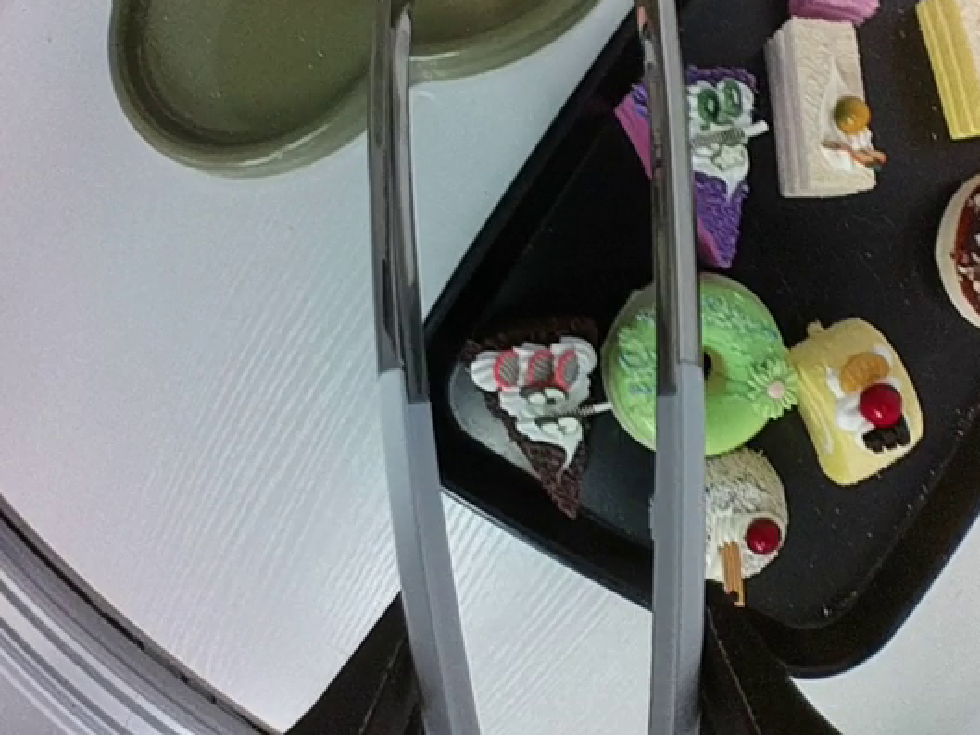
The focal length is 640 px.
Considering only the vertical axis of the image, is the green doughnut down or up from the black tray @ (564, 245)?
Down
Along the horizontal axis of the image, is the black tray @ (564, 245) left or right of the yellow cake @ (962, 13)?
Left
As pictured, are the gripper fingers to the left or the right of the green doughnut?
Left
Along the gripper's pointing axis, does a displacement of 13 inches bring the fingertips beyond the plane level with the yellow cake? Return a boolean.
True
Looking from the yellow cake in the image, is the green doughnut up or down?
Down
